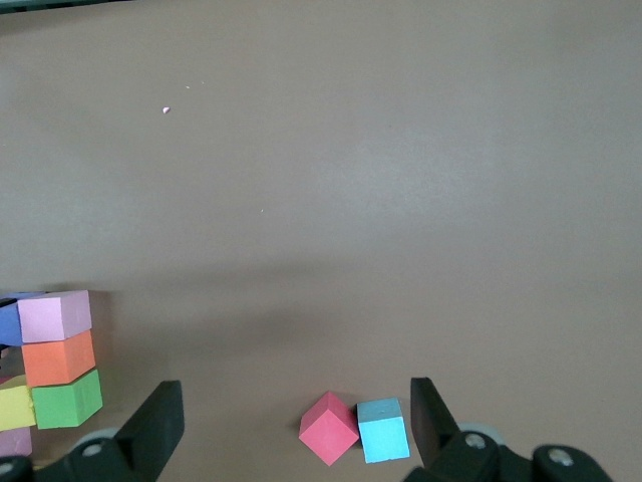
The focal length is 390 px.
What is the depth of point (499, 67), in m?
0.537
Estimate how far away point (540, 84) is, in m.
0.537
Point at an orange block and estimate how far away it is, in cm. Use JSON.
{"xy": [52, 362], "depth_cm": 52.8}
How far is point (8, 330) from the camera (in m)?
0.527
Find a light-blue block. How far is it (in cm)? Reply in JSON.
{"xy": [382, 427], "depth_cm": 52.7}
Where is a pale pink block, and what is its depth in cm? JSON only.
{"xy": [18, 444], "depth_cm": 58.9}
